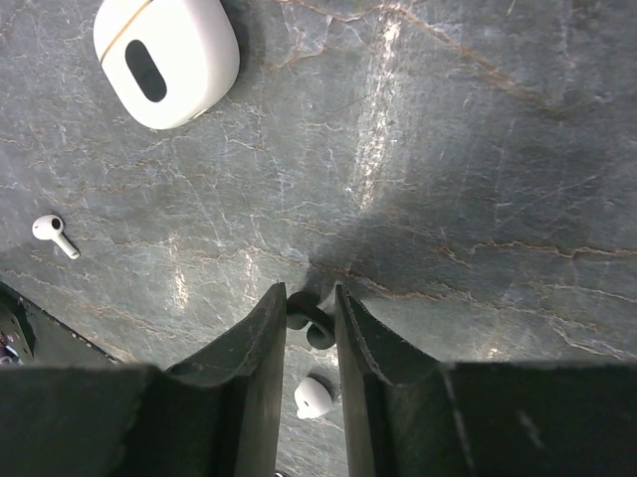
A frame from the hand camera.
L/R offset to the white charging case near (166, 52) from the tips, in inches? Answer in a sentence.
Compared with the fingertips, the white charging case near (166, 52) sits off to the side by 1.7 in left.
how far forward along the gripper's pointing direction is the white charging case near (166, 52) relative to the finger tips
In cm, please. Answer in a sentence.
Counting only the direction the gripper points, the white charging case near (166, 52) is ahead of the jaw tips by 3.8 cm.
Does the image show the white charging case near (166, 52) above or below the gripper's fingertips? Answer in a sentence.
The white charging case near (166, 52) appears above the gripper's fingertips in the image.
